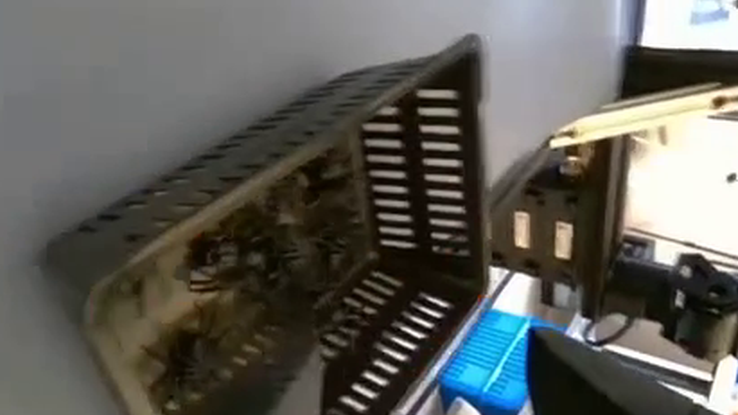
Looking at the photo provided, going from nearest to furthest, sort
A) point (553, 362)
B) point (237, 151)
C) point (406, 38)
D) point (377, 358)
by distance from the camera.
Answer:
point (553, 362)
point (237, 151)
point (377, 358)
point (406, 38)

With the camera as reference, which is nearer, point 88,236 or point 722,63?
point 88,236

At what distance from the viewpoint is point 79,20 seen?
0.484 feet

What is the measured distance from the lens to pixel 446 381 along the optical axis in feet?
8.626

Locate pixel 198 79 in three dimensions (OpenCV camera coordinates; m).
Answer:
(-0.052, -0.039, 0.180)

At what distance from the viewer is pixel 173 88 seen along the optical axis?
0.569ft

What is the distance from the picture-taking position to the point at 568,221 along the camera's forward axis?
0.614 m

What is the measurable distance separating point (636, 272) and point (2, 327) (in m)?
0.625

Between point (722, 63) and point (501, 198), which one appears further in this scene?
point (722, 63)

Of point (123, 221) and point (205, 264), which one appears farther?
point (205, 264)

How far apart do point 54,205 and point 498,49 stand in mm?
263

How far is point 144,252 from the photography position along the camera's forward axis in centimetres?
11.9

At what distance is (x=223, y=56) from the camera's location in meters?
0.186

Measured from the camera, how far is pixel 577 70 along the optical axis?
1.513ft

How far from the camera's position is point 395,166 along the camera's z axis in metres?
0.236

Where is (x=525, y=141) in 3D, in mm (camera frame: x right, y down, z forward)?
(107, -45, 409)

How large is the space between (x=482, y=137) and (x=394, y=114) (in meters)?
0.035

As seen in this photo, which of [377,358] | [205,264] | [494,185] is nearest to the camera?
[205,264]

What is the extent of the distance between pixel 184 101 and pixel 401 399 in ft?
0.409

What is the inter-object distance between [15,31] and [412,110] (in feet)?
0.423

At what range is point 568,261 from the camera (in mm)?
638

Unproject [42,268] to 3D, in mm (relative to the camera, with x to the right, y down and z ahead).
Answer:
(-87, 16, 150)

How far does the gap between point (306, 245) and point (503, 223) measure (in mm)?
469
